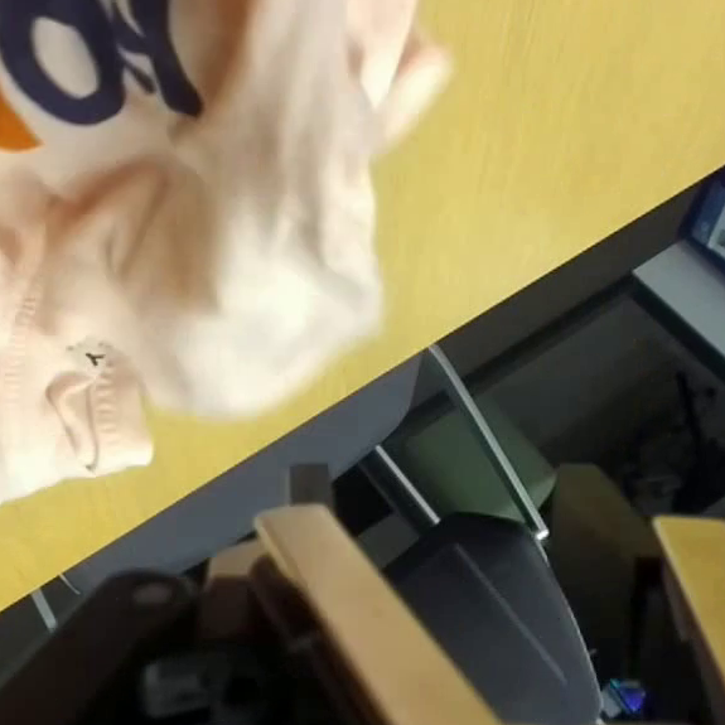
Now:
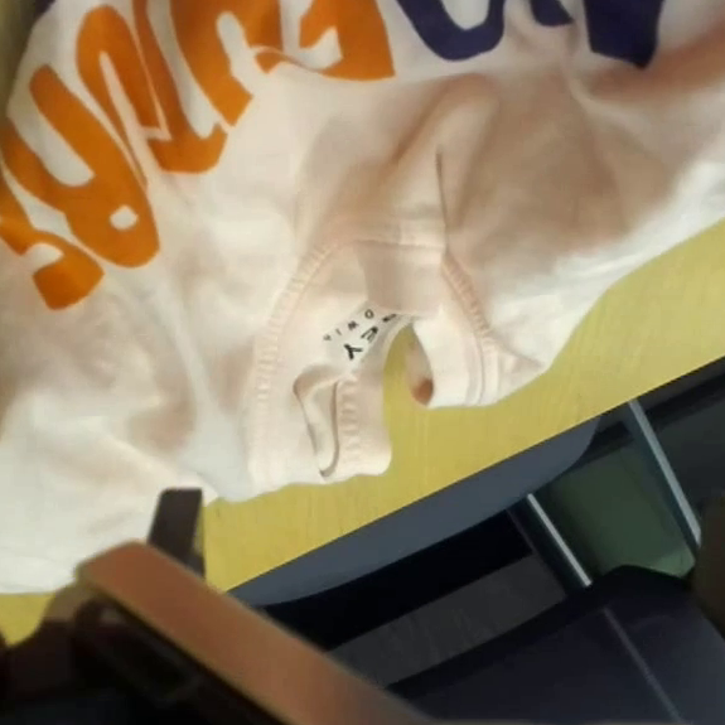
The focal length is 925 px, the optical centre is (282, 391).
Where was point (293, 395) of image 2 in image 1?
[46, 401]
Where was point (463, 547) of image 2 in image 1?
hidden
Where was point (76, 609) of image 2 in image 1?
on the gripper
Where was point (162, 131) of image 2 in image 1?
out of view
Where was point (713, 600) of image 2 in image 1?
on the gripper
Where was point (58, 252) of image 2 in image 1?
out of view
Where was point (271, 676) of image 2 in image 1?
on the gripper
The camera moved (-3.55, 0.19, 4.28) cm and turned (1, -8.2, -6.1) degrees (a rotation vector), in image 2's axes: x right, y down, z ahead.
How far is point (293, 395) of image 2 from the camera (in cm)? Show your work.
In image 1: (46, 401)
Lens distortion: small
Without the rotation = (46, 401) rotated by (-1, 8.2, 6.1) degrees = (182, 399)
Shift in x = 182 - 293 = -111 px
Pixels from centre = 182 - 282 = -100 px
Depth = (focal length * move right - pixels from centre * move ahead) / shift = (925 * (-3.55) - (-100) * 4.28) / (-111) = (-3283.75 - (-428)) / (-111) = -2855.75 / (-111) = 25.7 cm
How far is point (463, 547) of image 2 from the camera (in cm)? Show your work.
In image 1: hidden, so can't triangulate
Depth: about 315.6 cm
